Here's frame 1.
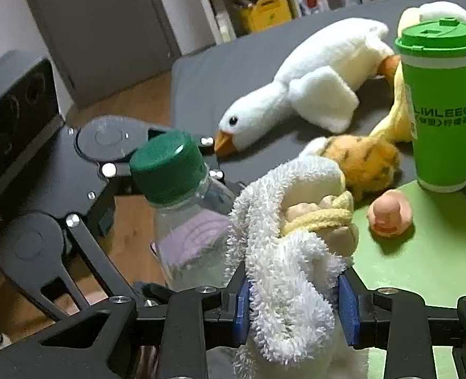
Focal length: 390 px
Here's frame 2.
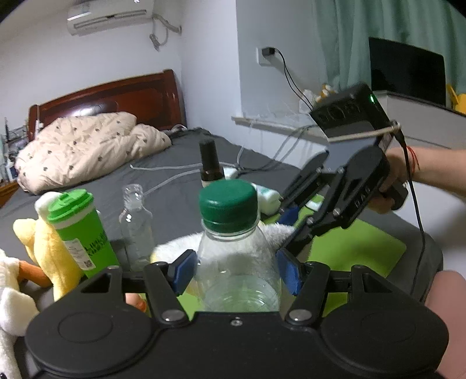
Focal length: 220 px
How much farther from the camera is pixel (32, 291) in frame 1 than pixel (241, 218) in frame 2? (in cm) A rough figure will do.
6
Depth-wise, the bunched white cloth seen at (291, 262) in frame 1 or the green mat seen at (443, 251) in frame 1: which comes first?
bunched white cloth
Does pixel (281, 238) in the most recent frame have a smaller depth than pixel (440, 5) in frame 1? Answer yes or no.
yes
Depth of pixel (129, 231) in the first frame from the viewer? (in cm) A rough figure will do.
142
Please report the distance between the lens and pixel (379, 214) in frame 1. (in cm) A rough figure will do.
35
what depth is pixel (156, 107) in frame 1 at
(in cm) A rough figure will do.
235
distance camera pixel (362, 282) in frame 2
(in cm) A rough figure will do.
8
